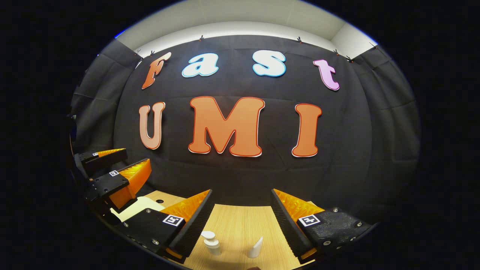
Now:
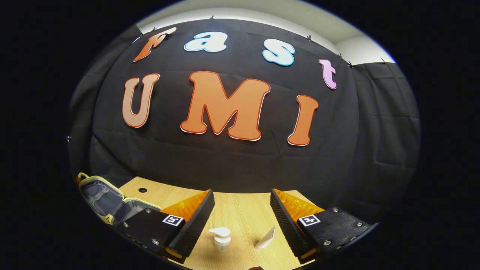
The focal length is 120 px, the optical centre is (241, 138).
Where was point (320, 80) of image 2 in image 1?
[319, 83]
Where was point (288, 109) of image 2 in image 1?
[288, 121]
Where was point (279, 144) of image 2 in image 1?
[283, 158]
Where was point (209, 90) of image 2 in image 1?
[208, 114]
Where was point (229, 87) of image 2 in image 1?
[225, 109]
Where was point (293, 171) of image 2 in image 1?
[303, 183]
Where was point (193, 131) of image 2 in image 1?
[199, 151]
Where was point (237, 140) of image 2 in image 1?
[239, 157]
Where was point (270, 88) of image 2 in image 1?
[265, 103]
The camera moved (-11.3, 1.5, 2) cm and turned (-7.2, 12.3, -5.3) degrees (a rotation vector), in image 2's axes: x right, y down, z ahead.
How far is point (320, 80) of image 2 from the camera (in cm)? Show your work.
Match in image 1: (319, 83)
Lens distortion: too large to triangulate
Depth by eye ≈ 51.8 cm
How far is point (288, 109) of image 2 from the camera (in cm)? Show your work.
Match in image 1: (288, 121)
Lens distortion: too large to triangulate
Depth by eye ≈ 53.0 cm
